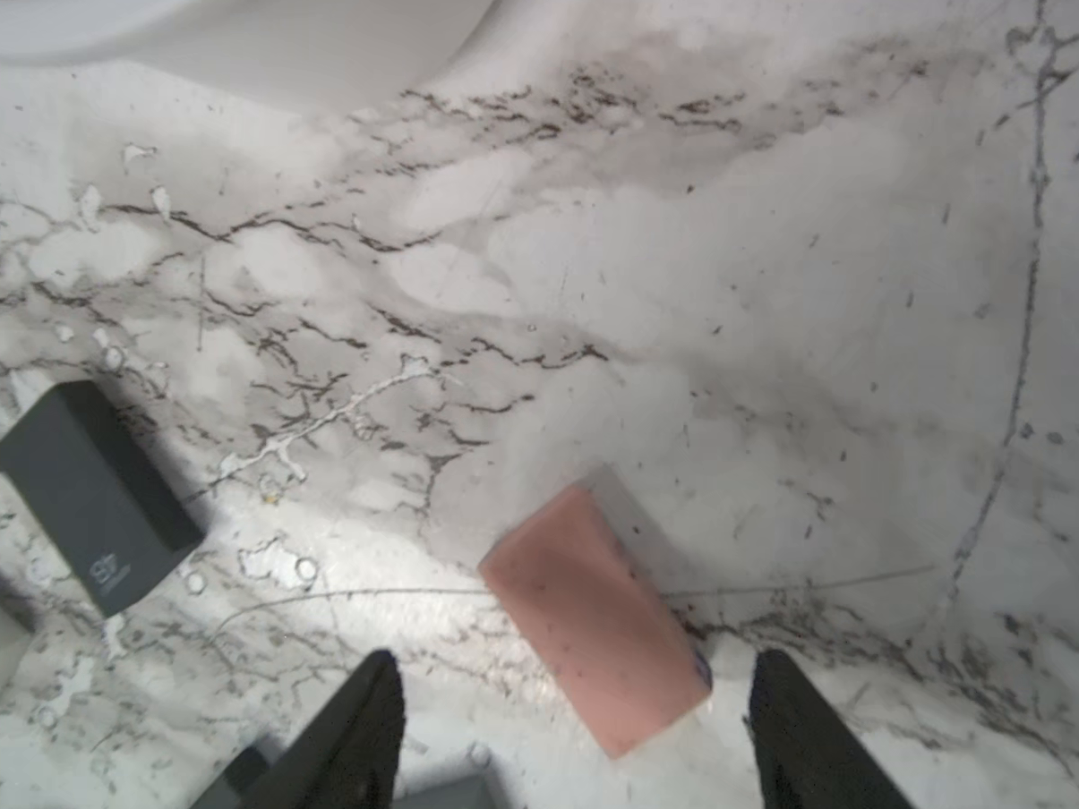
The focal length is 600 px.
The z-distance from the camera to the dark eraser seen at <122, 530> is 13.1 cm.
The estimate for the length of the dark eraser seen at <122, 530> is 4.6 cm.
